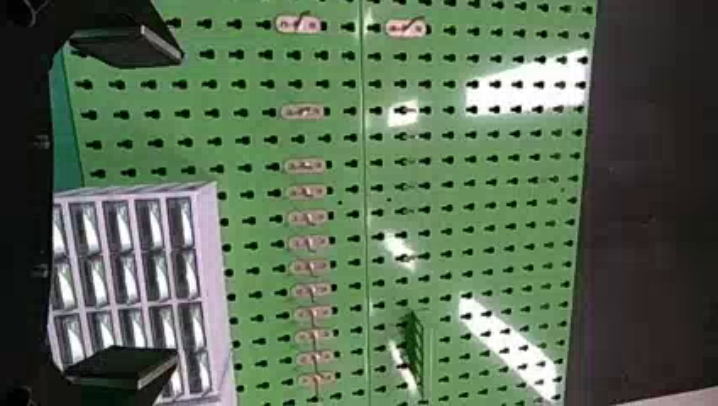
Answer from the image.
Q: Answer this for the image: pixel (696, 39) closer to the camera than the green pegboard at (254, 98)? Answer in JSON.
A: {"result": false}
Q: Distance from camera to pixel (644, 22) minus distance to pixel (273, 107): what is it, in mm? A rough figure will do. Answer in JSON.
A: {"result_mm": 171}
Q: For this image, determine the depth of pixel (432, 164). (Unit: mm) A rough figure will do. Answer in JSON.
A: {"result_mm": 735}
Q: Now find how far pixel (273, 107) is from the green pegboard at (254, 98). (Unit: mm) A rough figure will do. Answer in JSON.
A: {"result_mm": 36}
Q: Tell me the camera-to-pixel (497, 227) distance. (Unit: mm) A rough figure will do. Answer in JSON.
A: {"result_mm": 786}
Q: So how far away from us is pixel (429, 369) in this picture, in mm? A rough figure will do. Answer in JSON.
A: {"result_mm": 734}
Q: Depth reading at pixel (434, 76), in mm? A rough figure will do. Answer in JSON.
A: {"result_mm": 706}
